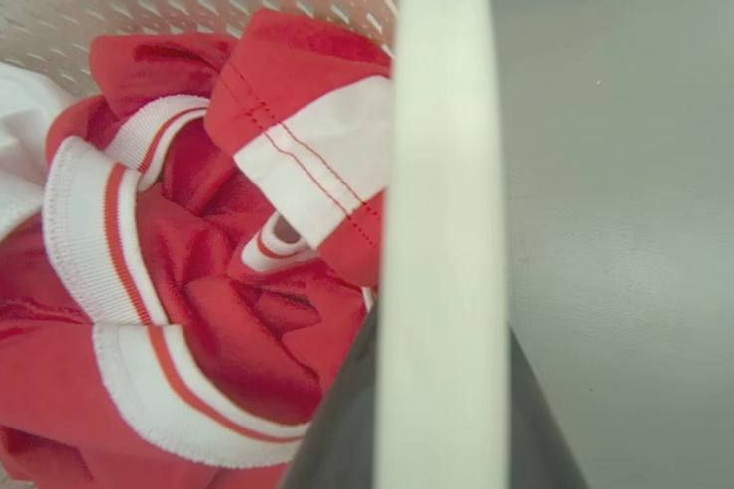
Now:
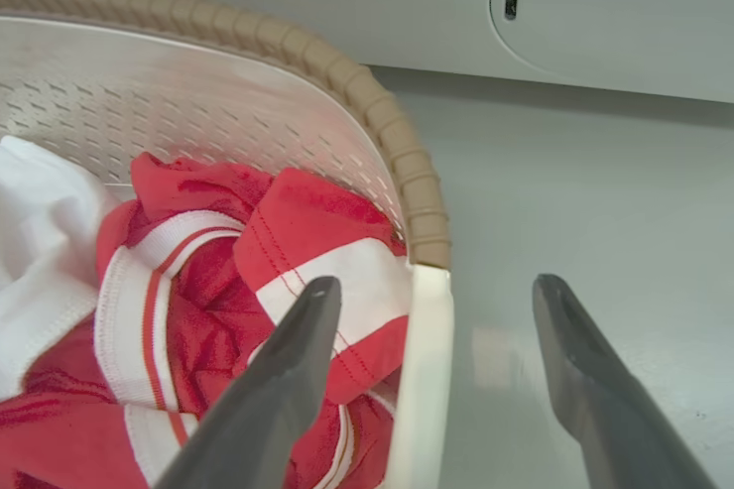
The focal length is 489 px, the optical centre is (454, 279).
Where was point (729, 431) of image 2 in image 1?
out of view
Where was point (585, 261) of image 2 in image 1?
out of view
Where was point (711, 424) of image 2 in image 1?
[725, 54]
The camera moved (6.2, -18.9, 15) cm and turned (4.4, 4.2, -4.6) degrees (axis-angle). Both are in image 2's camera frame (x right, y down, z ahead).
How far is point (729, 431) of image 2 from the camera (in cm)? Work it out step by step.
Same point in image 1: out of view, so can't triangulate
Depth by eye ≈ 22.6 cm
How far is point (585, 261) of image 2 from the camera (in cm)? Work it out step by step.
Same point in image 1: out of view, so can't triangulate
Depth by eye ≈ 24.6 cm
